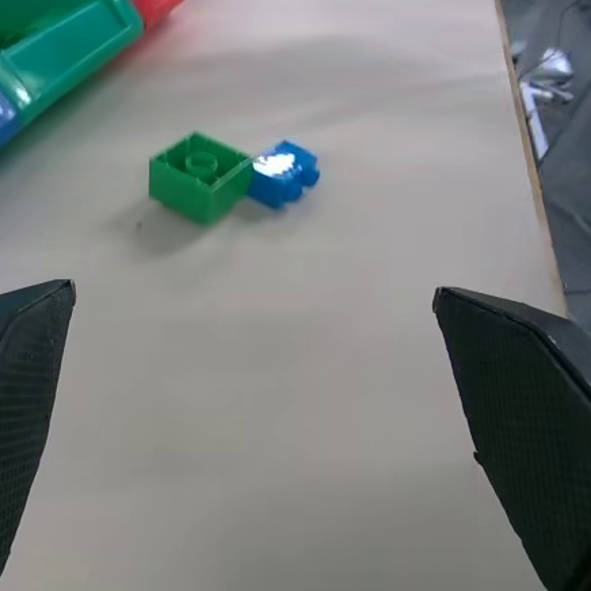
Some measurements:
**Question:** Give your best guess for how wide the green block @ (201, 176) is. I need it in meters. Roughly is fine. Number only.
**Answer:** 0.04

